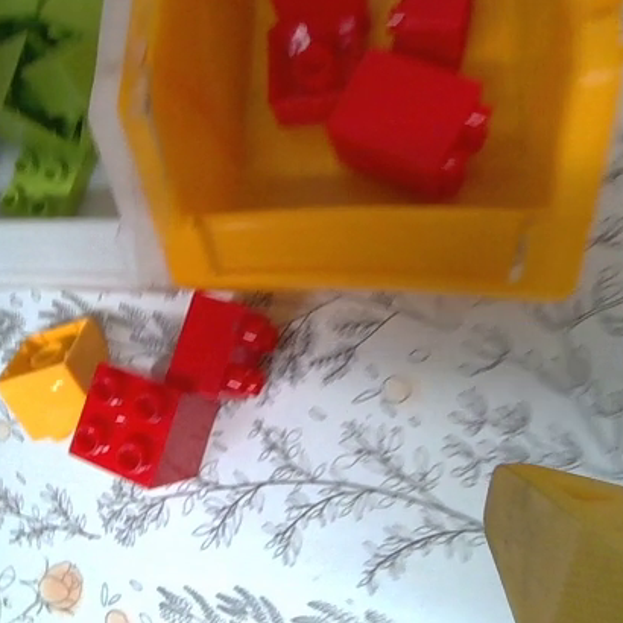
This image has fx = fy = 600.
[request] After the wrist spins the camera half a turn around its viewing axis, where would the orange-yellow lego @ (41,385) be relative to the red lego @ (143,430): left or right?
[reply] right
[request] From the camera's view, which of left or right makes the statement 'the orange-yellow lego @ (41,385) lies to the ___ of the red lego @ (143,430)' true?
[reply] left
